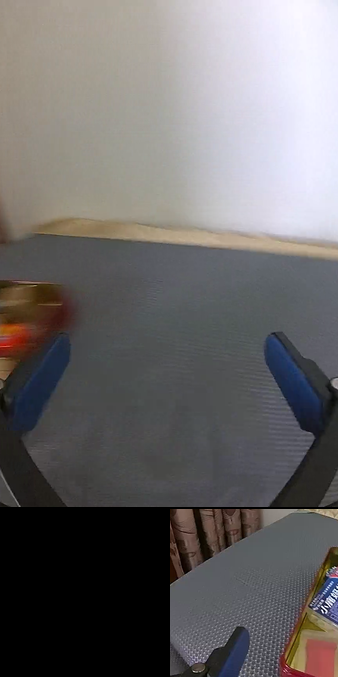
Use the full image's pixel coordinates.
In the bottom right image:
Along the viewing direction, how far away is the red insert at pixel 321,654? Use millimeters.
Roughly 193mm.
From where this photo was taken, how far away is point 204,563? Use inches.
Roughly 14.7in.
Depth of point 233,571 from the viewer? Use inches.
Roughly 13.6in.
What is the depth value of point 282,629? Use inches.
Roughly 9.7in.
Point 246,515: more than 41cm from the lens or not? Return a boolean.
True
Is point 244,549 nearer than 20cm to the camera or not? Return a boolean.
False
